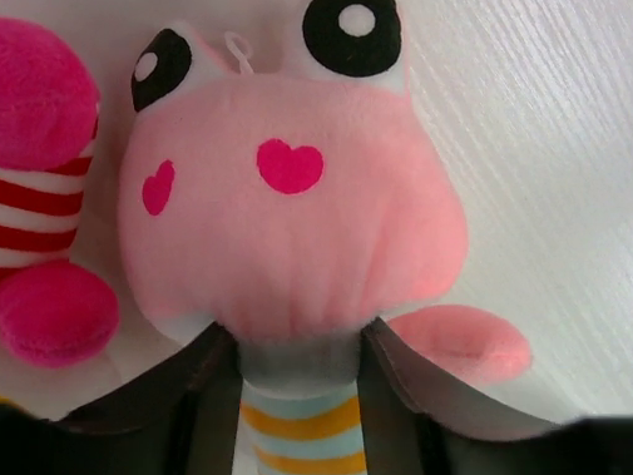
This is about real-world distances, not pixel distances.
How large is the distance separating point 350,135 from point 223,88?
1.43 inches

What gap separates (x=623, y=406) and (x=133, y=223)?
9.75 inches

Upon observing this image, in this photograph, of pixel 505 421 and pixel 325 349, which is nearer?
pixel 505 421

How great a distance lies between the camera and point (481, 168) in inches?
7.92

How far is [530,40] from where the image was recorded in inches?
7.44

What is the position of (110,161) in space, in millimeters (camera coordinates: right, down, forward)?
(-78, -29, 184)

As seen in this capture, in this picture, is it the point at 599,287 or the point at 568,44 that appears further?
the point at 599,287

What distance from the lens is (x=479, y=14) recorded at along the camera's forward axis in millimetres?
184

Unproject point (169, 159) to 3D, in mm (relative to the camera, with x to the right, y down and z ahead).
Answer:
(-39, -20, 128)

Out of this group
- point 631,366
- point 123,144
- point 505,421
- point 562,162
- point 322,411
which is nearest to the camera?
point 505,421

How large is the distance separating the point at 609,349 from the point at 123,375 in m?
0.22

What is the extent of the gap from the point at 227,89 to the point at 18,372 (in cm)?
10.1

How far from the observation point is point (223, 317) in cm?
12.4

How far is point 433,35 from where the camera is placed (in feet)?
0.61

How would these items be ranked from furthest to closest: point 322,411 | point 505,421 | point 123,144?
point 123,144
point 322,411
point 505,421

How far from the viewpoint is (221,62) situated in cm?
13.7

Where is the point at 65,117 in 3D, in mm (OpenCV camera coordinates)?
(-60, -29, 115)

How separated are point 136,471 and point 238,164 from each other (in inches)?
3.00

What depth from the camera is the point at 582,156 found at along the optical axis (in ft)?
0.67

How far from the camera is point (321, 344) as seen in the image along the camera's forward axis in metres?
0.12

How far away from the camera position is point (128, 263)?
143mm

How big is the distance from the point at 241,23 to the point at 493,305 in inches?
6.14

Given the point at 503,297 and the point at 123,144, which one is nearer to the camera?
the point at 123,144
